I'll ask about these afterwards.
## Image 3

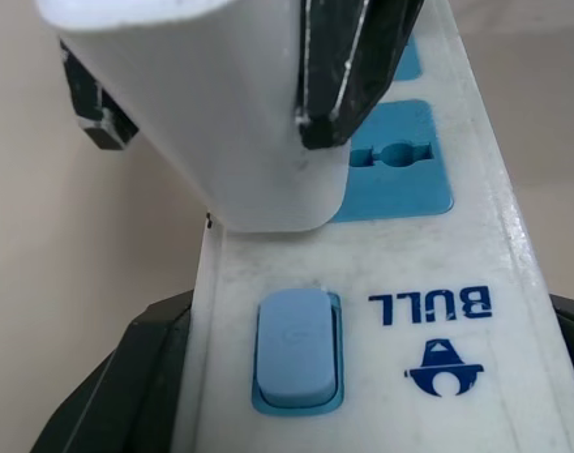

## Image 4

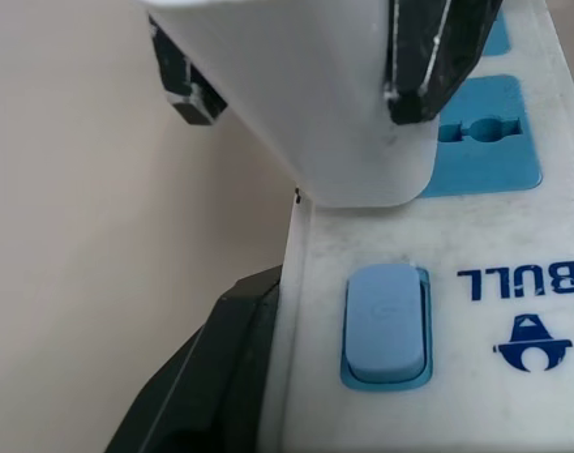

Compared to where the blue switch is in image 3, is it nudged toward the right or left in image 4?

right

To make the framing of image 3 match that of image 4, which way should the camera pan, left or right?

left

